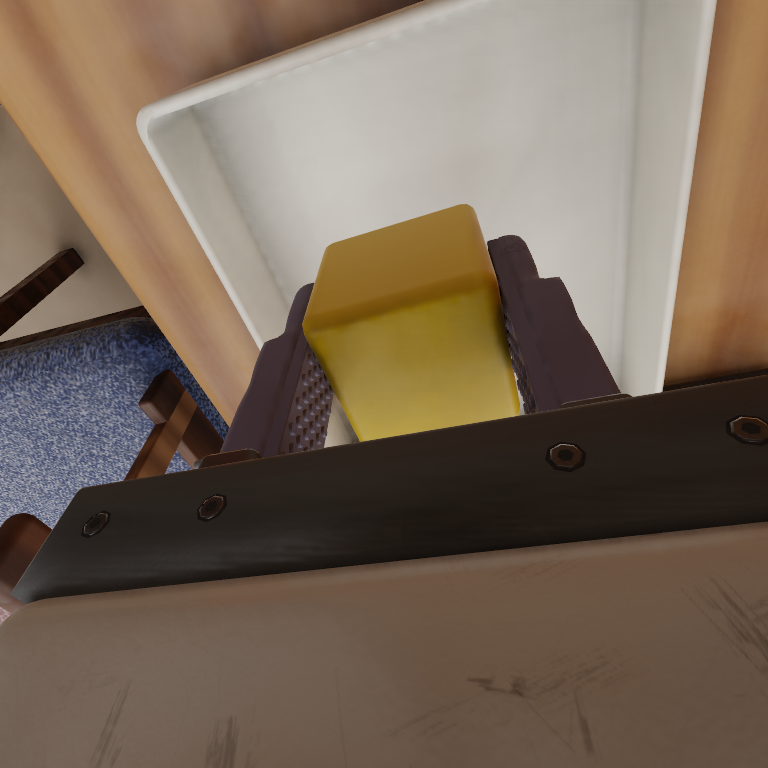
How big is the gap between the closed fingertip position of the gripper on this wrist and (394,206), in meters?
0.08

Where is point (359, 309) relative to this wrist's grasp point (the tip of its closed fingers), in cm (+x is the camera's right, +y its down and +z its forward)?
(-1.5, 1.3, -3.7)

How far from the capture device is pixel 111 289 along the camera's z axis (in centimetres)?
109.9

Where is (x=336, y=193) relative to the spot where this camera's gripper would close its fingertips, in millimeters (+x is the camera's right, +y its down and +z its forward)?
(-30, -56, 62)

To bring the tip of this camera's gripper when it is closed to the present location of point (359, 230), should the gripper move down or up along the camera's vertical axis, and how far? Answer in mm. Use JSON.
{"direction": "up", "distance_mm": 43}

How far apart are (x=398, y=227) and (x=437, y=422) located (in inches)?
2.38

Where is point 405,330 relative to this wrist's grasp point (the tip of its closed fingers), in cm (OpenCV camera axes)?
(-0.3, 1.8, -3.5)

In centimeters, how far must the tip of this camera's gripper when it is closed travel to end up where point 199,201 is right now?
9.5

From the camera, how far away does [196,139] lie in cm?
18.7

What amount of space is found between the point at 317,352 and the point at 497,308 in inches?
1.83

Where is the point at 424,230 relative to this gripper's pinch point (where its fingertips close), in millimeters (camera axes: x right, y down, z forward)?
(3, -13, -16)

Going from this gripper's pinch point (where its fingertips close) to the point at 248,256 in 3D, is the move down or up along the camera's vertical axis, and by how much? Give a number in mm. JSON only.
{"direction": "up", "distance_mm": 28}

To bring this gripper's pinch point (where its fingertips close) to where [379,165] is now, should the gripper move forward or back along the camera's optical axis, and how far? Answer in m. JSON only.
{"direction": "forward", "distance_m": 0.054}

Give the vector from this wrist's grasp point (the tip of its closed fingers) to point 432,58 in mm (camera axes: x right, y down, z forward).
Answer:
(10, -94, 28)

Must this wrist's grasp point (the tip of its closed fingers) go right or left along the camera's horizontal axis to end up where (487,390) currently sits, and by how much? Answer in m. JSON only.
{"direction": "right", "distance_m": 0.020}

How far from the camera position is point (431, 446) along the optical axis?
0.216ft

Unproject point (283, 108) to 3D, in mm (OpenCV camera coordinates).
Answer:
(-41, -113, 190)

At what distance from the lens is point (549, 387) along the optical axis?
8.6cm

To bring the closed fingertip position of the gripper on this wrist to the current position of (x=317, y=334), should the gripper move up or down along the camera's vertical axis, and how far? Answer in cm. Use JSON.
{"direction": "down", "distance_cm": 1.9}

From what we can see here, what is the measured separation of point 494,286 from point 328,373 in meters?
0.05
